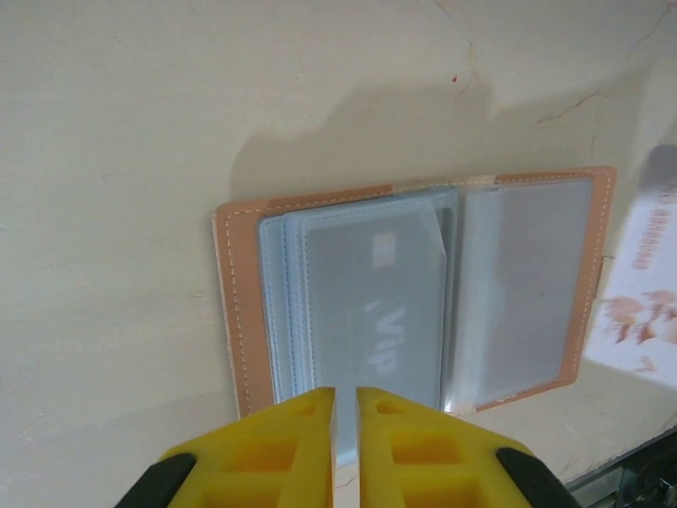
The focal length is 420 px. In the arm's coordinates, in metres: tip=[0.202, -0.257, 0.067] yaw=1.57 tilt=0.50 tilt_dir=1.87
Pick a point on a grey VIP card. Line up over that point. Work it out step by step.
Grey VIP card: at (381, 319)
Going straight down, the gripper lands at: (285, 333)
Gap right in the picture ≈ 0.033 m
Gap up in the picture ≈ -0.001 m
Picture right, in the arm's axes = (cos(yaw), sin(yaw)) = (cos(1.57), sin(1.57)) = (0.001, 1.000)
Picture up, in the arm's axes = (-sin(yaw), cos(yaw)) = (-1.000, 0.001)
Move = gap right × picture right + gap up × picture up = 0.033 × (0.001, 1.000) + (-0.001) × (-1.000, 0.001) = (0.001, 0.033) m
New position = tip + move = (0.202, -0.257) + (0.001, 0.033) = (0.203, -0.224) m
Distance to move = √(0.001² + 0.033²) = 0.033 m
Lined up to begin with (within 0.02 m)? 0.033 ≥ 0.02, so no
